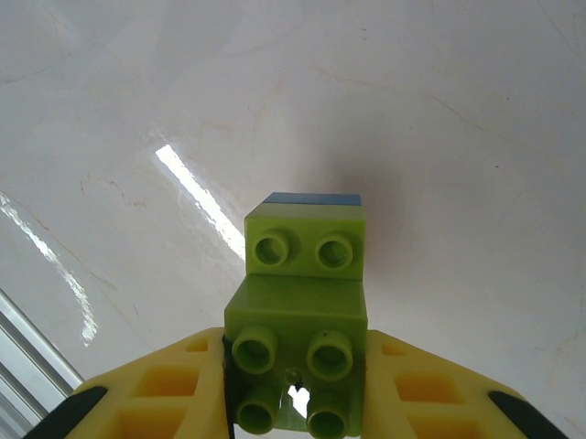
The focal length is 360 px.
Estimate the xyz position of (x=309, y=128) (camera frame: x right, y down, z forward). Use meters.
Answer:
(0.008, -0.040, 0.159)

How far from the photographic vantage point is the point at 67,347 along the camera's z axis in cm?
21.4

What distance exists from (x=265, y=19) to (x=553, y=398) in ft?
0.729

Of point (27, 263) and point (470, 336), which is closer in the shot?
point (470, 336)

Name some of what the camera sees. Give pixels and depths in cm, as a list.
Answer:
- lime green lego [301,312]: 8.0 cm

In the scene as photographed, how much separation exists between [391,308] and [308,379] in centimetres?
10.4

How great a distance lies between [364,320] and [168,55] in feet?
0.471

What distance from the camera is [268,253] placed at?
0.095 meters

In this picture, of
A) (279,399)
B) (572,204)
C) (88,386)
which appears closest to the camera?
(88,386)

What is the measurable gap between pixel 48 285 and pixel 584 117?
273 millimetres

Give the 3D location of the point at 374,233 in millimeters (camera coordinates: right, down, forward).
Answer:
(38, 7, 167)

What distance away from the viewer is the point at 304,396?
85mm

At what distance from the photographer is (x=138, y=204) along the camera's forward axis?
18.1 centimetres

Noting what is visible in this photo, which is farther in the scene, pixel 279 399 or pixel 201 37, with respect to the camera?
pixel 201 37

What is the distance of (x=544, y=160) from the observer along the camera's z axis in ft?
0.483

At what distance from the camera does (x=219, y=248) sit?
181 mm

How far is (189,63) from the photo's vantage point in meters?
0.159

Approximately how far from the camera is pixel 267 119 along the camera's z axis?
160 millimetres
